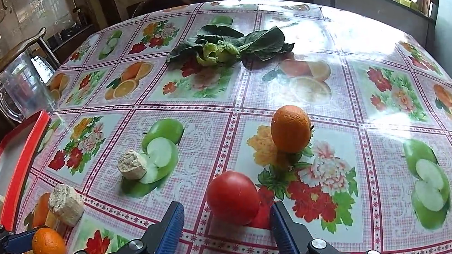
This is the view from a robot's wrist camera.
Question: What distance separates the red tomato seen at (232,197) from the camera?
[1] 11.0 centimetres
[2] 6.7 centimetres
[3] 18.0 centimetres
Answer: 1

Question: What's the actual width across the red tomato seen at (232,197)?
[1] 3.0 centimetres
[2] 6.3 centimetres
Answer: 1

